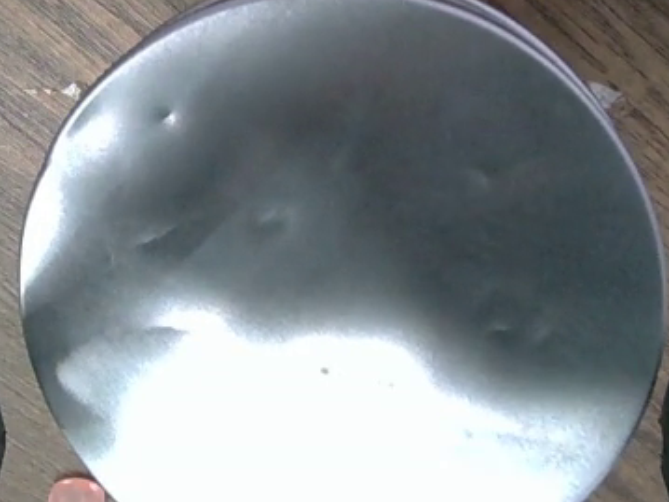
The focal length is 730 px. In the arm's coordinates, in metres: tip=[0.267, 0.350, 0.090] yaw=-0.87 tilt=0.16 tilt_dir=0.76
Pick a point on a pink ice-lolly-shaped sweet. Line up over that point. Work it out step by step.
Pink ice-lolly-shaped sweet: pixel (73, 501)
Spot straight below the gripper: (328, 410)
Gap right in the picture: about -0.069 m
Gap up in the picture: about -0.086 m
Picture right, in the arm's axes = (cos(yaw), sin(yaw)) = (cos(-0.87), sin(-0.87)) = (0.645, -0.764)
Picture up, in the arm's axes = (-sin(yaw), cos(yaw)) = (0.764, 0.645)
Move = gap right * picture right + gap up * picture up = -0.069 * (0.645, -0.764) + (-0.086) * (0.764, 0.645) = (-0.110, -0.003) m
New position = tip + move = (0.267, 0.350) + (-0.110, -0.003) = (0.157, 0.347) m
Distance to move = sqrt((-0.110)^2 + (-0.003)^2) = 0.110 m
Lined up before moving (within 0.02 m)? 0.110 >= 0.02, so no
